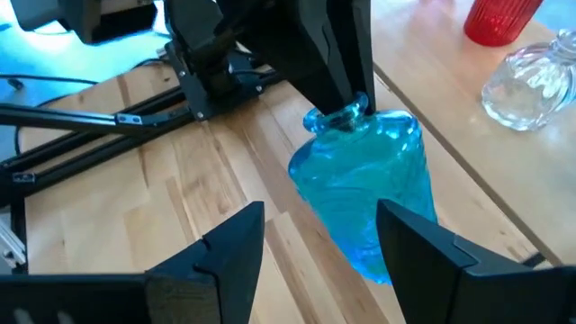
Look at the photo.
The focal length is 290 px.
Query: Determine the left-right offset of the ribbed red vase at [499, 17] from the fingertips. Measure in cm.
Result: 20.4 right
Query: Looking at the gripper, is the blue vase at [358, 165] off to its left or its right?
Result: right
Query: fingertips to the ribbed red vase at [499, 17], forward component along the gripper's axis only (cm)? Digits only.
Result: 24.2
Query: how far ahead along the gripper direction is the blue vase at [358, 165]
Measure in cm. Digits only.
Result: 2.2
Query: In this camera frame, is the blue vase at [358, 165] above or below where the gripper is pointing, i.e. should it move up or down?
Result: up
